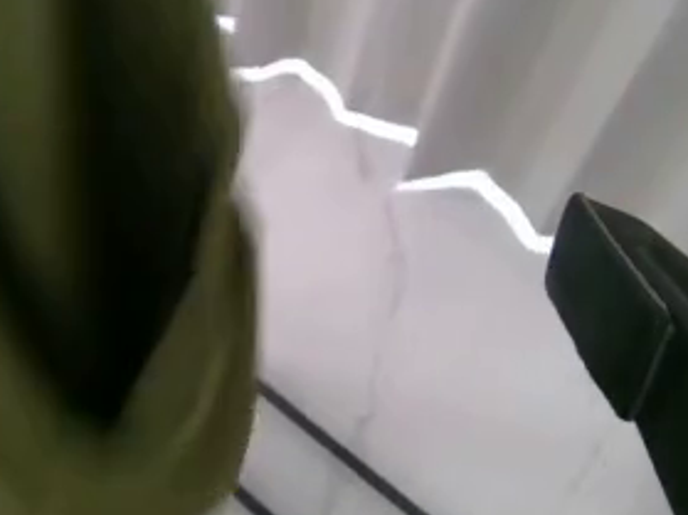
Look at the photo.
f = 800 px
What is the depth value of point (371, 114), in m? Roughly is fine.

I'd estimate 1.51 m.

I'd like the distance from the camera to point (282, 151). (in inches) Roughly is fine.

About 58 in.

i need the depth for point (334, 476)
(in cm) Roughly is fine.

That's 115 cm.

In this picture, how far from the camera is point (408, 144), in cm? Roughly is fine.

150 cm.

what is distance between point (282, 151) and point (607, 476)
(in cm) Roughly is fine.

Straight line: 75 cm.

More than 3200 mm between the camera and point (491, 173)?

No

